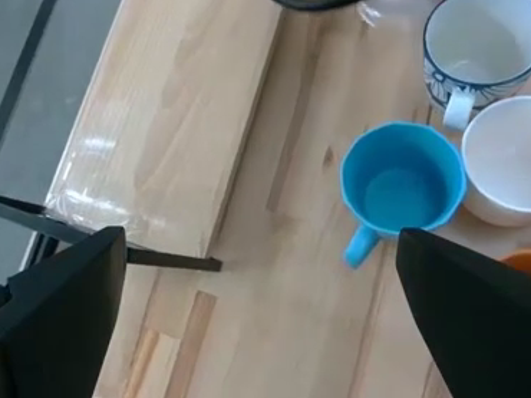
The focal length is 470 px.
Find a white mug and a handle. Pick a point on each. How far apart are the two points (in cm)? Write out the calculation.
White mug: at (530, 140), depth ≈ 33.7 cm
Handle: at (365, 239), depth ≈ 35.1 cm
Difference in the image plane ≈ 13.9 cm
Depth difference = 35.1 - 33.7 = 1.4 cm
Distance = √(difference in the image plane² + depth difference²) = √(13.9² + 1.4²) = 14.0 cm
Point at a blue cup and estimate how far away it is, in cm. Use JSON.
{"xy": [403, 174], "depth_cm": 42.4}
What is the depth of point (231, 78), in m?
0.47
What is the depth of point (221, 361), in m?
0.45
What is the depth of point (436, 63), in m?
0.34
